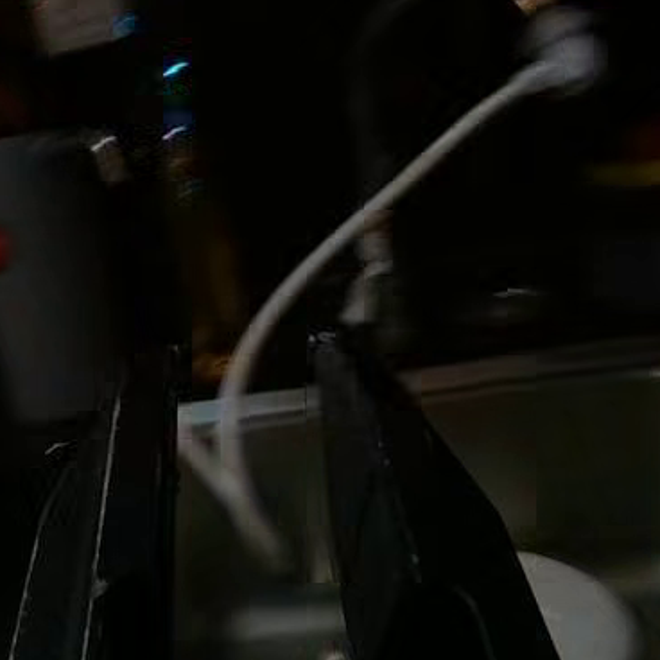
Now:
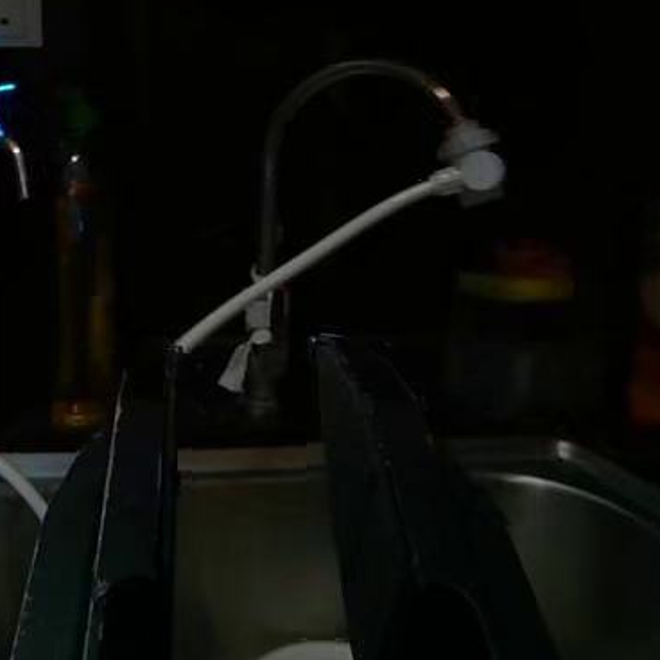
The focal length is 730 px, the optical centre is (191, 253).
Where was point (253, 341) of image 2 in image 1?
[367, 274]
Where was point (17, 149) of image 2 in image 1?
[105, 142]
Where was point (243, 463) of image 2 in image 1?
hidden
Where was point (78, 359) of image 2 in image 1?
[210, 315]
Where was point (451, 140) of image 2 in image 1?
[530, 34]
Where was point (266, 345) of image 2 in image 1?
[381, 275]
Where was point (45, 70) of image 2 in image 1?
[135, 57]
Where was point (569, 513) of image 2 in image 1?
out of view
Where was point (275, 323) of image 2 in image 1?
[388, 253]
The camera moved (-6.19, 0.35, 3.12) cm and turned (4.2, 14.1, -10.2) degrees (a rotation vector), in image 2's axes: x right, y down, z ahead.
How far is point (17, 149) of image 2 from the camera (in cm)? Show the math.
In image 1: (105, 142)
Lens distortion: small
Corrected for the turn = (105, 142) rotated by (-4.2, -14.1, 10.2) degrees = (-66, 161)
Disparity in x = -66 − 17 = -83 px
Pixels from centre = -66 − 191 = -257 px
Depth = (focal length × move right − pixels from centre × move ahead) / disparity = (730 × (-6.19) − (-257) × 3.12) / (-83) = (-4518.7 − (-801.84)) / (-83) = -3716.86 / (-83) = 44.8 cm
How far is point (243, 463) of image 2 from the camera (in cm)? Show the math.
In image 1: hidden, so can't triangulate
Depth by eye ≈ 57.9 cm
